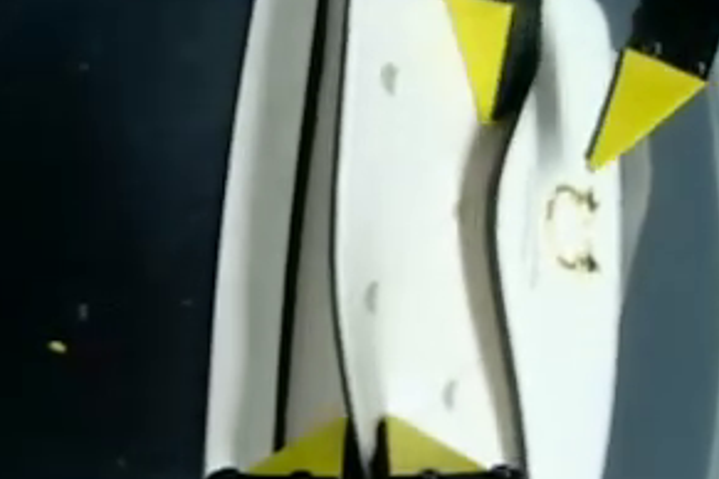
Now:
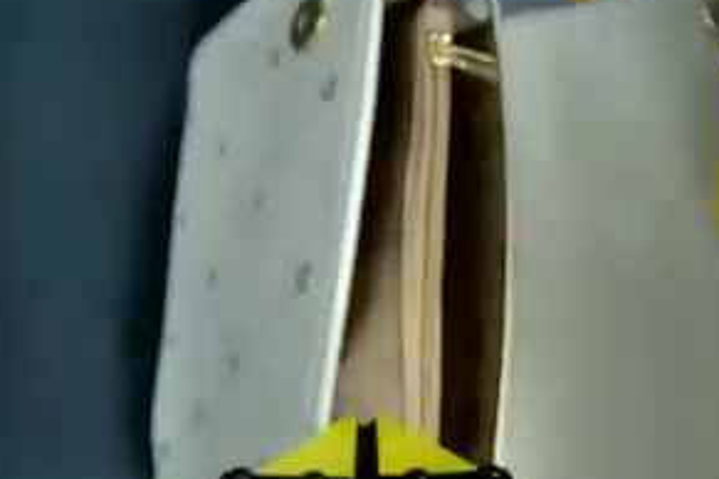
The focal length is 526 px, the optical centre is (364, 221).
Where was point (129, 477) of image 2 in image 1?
hidden
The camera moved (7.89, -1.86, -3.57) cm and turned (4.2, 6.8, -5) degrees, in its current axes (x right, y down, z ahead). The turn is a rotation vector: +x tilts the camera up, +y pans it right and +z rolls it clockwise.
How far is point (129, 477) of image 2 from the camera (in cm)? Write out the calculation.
Match in image 1: hidden, so can't triangulate
Depth: about 18.6 cm
